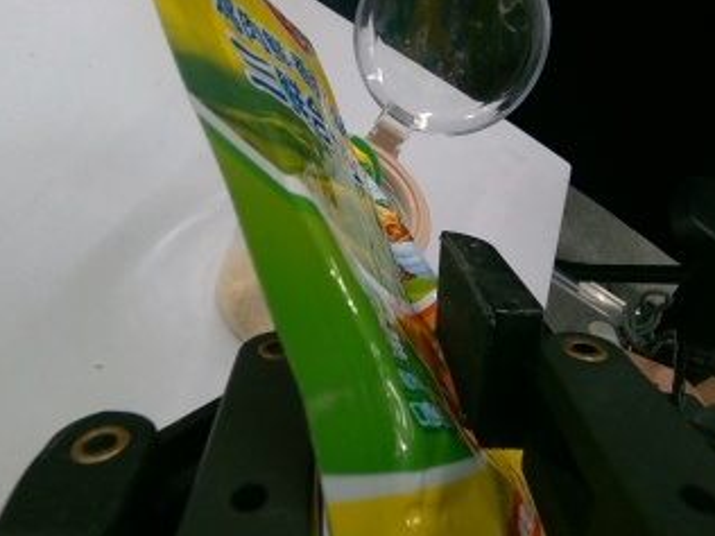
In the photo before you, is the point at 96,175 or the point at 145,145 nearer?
the point at 96,175

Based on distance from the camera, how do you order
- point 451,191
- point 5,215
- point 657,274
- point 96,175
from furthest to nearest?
point 657,274 > point 451,191 > point 96,175 > point 5,215

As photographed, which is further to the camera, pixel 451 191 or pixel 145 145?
pixel 451 191

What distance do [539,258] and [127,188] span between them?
295 millimetres

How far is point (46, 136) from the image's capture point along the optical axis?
273 millimetres

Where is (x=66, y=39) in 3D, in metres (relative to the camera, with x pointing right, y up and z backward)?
(-0.189, 0.149, -0.314)

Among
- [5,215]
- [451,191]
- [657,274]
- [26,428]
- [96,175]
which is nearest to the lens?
[26,428]

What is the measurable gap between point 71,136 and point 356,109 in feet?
0.675

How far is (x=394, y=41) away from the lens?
0.699ft

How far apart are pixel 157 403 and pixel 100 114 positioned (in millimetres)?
182

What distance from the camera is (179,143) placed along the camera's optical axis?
30.8cm

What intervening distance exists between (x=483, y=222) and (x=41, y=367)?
0.299 meters

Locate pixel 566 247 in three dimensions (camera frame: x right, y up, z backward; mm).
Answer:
(653, 64, -1539)

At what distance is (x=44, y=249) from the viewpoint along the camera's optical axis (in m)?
0.242

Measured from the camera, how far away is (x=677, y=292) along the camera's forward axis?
1.321 feet

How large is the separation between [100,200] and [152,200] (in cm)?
2.7

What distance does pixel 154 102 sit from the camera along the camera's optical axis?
12.45 inches

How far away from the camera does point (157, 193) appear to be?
283 mm

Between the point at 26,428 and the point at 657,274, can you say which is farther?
the point at 657,274

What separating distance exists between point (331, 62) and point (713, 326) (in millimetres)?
377

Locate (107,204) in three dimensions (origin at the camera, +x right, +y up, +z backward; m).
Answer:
(-0.137, 0.035, -0.267)

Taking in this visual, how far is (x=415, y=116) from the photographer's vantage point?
22.6 cm

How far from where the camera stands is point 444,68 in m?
0.216
